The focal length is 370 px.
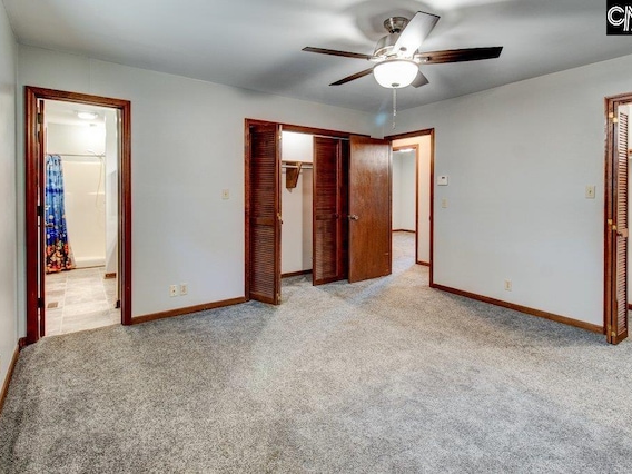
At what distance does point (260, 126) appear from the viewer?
13.9 feet

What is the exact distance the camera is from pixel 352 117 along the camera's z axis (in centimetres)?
526

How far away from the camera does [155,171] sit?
365 centimetres

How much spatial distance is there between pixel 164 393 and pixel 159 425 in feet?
1.15

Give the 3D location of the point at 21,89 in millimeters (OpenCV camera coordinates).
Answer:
(-2371, -1188, 3014)

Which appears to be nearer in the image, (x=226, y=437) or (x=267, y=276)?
(x=226, y=437)

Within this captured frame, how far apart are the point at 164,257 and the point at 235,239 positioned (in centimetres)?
79

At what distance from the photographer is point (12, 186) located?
9.29ft

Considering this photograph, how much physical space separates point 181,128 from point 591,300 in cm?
425

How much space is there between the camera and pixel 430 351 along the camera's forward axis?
2964 mm

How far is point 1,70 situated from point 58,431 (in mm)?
2224

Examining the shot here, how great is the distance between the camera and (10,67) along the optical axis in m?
2.71

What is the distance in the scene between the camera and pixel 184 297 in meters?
3.89

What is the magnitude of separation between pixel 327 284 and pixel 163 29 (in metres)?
3.53

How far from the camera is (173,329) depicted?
3.42 meters

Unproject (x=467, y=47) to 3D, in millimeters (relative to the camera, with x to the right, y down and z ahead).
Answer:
(1232, -1540, 3028)

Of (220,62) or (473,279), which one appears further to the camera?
(473,279)

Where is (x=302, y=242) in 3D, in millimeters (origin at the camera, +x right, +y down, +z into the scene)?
(-217, 78, 5790)

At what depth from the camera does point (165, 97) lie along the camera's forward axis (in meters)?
3.67

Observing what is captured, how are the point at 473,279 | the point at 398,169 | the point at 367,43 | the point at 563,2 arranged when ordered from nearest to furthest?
the point at 563,2
the point at 367,43
the point at 473,279
the point at 398,169

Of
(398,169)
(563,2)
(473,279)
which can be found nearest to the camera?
(563,2)

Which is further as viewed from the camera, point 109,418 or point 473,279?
point 473,279

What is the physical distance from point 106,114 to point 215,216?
2.74 meters
